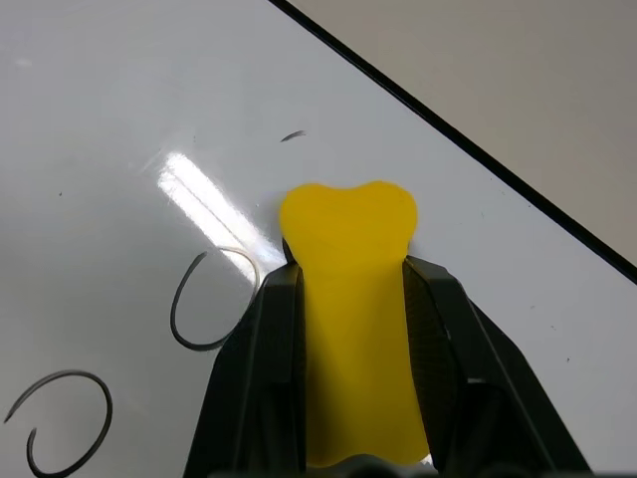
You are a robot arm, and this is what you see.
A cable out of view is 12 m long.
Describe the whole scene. Two dark gripper fingers reach in from the bottom of the view, with a bright yellow object with a lobed end between them. Below is a glossy whitish surface with two dark curved shapes on the left and a bright reflection. A black edge runs diagonally across the upper right, with a beige area beyond it.
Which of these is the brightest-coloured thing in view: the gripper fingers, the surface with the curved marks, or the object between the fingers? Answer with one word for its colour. Yellow
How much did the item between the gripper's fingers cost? The photo doesn't show its price, so I can't tell.
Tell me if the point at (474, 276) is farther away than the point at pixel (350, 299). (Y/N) Y
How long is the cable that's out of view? The cable is 12 m long.
